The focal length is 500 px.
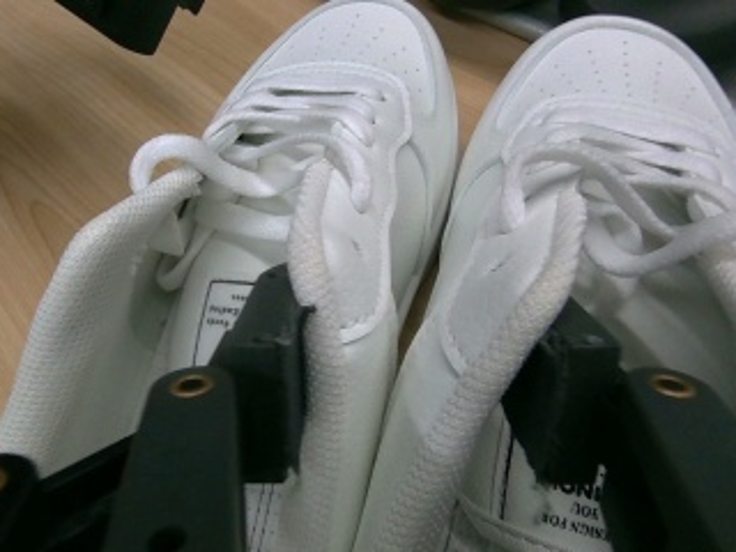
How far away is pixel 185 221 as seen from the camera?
0.397 feet

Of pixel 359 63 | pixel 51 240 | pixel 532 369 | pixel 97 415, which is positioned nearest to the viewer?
pixel 532 369

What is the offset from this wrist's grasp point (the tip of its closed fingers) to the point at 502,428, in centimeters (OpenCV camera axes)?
(2.0, 2.4, -1.2)

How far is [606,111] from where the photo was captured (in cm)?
14.1

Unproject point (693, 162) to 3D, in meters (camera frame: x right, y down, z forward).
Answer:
(0.074, -0.026, 0.115)

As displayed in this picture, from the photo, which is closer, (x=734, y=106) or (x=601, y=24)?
(x=601, y=24)

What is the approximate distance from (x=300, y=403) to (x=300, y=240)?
3.0 cm

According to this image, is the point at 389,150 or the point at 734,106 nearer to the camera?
the point at 389,150

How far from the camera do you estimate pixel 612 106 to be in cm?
14.3

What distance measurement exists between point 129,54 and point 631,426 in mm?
327

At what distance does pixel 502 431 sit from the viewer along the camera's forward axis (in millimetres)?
101

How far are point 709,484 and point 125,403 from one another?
11.7 centimetres

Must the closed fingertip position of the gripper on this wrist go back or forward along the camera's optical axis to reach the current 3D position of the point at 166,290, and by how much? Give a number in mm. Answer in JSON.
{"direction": "forward", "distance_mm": 22}

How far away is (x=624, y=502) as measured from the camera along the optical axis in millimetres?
69

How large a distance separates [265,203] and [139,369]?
55mm

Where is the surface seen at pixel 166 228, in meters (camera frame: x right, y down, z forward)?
(-0.044, -0.010, 0.107)

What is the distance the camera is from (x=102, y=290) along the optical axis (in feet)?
0.305

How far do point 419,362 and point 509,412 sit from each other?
1.8 cm

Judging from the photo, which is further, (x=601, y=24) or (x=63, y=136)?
(x=63, y=136)

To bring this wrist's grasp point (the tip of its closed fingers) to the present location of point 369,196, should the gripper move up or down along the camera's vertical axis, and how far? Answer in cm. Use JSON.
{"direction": "up", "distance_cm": 2.4}

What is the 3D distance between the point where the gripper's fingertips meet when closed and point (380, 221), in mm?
19

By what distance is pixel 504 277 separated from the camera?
0.288 feet

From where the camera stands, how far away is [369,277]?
98mm

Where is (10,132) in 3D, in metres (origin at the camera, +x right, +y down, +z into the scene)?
(-0.195, -0.078, 0.266)

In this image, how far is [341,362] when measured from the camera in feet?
0.277

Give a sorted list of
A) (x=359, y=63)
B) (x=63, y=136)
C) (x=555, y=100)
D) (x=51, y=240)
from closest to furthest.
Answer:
(x=555, y=100) → (x=359, y=63) → (x=51, y=240) → (x=63, y=136)

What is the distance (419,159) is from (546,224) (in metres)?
0.073
